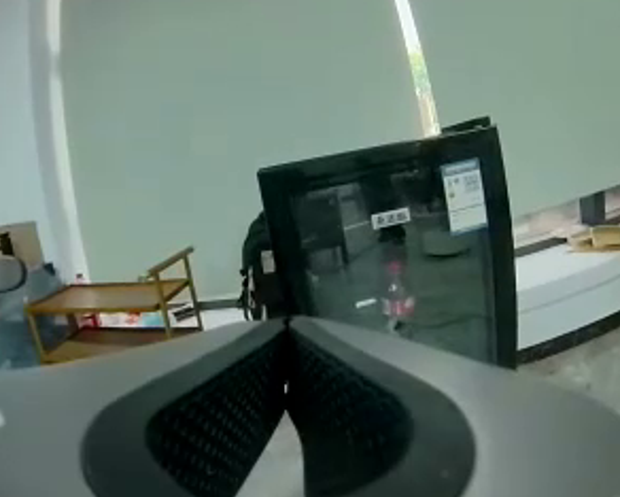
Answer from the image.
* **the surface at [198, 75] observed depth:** 45.0 inches
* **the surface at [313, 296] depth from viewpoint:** 19.5 inches
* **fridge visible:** yes
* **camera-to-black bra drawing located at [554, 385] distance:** no black bra drawing in this image
